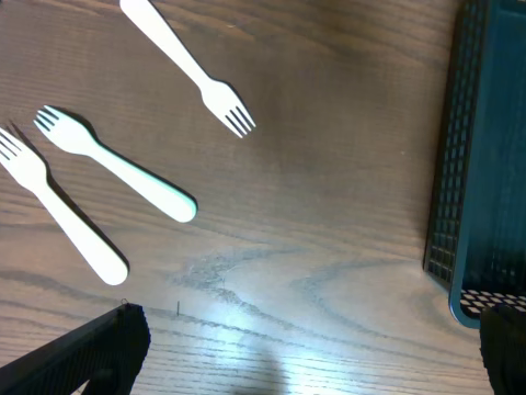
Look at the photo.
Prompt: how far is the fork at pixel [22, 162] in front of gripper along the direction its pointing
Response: About 21.2 centimeters.

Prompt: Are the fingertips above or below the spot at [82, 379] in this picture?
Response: The fingertips appear above the spot at [82, 379] in the picture.

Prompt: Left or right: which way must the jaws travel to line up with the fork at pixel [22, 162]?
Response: For the fork at pixel [22, 162], it's left.

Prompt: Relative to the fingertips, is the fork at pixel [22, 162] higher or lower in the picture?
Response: In the picture, the fork at pixel [22, 162] appears higher than the fingertips.

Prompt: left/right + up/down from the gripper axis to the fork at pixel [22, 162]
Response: Shift 24.4 centimeters to the left and 3.4 centimeters down.

